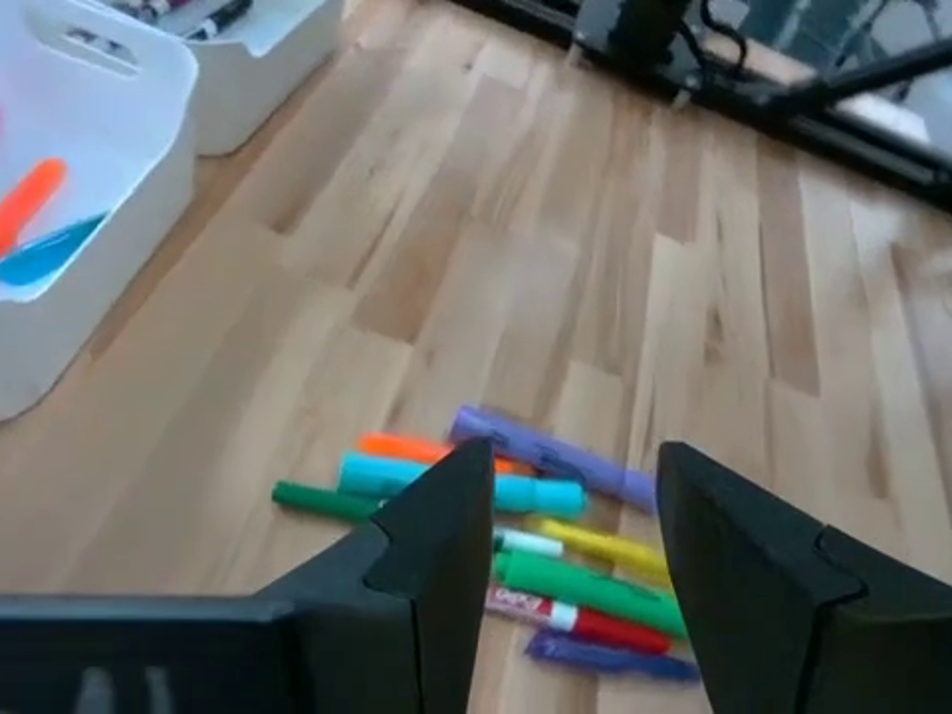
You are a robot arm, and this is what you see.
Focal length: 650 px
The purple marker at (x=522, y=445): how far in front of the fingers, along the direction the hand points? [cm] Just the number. 19.7
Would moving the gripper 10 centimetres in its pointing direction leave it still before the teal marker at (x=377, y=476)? yep
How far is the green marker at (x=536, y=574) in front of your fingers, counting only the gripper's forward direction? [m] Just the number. 0.147
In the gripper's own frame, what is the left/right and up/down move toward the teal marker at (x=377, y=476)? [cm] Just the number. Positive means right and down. -8.1, 9.6
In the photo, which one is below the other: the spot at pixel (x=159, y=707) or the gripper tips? the spot at pixel (x=159, y=707)
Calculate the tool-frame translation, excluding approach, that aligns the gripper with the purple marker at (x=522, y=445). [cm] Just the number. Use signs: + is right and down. -1.4, 9.6
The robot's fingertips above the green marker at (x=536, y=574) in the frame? yep
